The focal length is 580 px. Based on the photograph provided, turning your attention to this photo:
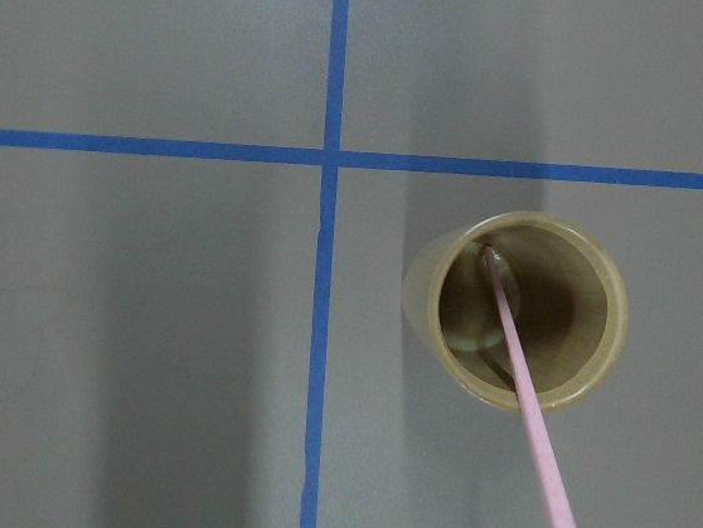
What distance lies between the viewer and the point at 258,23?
358mm

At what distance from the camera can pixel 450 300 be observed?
0.352 meters

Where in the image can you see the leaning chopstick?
[523, 379]

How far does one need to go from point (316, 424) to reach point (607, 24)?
31.0 centimetres

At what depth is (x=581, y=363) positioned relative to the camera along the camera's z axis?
0.243 meters

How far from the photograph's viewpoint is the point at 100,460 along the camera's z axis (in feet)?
1.184

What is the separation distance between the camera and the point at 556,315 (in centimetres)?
29.5

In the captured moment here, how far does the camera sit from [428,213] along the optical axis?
0.360m

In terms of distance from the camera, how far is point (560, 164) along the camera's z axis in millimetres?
361

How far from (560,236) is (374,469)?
0.656 ft

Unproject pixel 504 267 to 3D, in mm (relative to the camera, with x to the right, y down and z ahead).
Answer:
(92, 2, 349)

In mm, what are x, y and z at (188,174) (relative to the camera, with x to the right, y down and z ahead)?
(-100, -55, 359)

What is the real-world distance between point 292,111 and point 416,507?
0.256 meters

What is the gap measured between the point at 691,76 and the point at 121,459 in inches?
16.84

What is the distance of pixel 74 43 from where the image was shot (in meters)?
0.357
